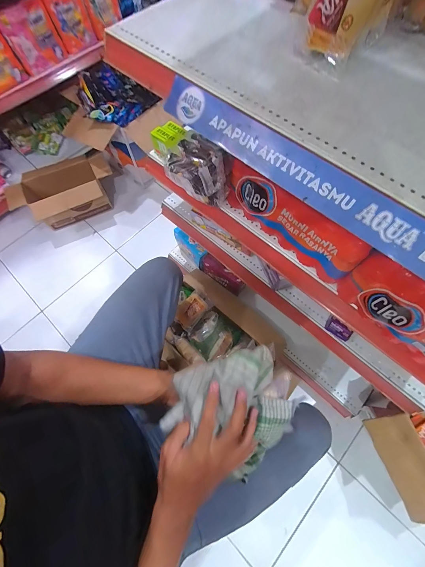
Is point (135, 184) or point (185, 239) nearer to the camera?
point (185, 239)

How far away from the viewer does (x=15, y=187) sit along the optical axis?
1.139 meters

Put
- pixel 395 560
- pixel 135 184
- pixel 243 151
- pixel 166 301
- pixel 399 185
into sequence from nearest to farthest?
pixel 399 185, pixel 243 151, pixel 166 301, pixel 395 560, pixel 135 184

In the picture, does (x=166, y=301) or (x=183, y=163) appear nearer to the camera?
(x=183, y=163)

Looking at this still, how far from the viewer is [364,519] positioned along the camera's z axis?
2.568 ft

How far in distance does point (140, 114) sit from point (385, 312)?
1.139 metres

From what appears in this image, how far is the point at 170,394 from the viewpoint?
0.406 meters

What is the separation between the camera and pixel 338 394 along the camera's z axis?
2.695 ft

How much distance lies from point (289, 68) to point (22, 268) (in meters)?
1.352

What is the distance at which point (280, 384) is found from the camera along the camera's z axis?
38.2cm

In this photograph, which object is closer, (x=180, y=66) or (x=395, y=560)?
(x=180, y=66)

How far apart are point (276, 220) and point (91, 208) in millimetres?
1050

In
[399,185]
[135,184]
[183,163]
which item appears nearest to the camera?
[399,185]

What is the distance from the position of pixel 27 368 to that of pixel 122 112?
3.450 ft

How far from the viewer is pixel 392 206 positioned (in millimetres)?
281

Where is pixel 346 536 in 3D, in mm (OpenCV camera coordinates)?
(414, 784, 770)

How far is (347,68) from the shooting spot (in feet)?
1.161

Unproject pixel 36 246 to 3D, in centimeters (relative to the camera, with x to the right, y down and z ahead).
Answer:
(-85.7, -17.8, 121.3)

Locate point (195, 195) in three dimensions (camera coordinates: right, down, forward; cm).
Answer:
(-3.9, -19.8, 56.0)

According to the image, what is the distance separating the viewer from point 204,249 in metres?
0.877

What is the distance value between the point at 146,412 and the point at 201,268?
1.920 feet

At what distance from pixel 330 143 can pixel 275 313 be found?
700 millimetres

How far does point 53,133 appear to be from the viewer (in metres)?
1.270
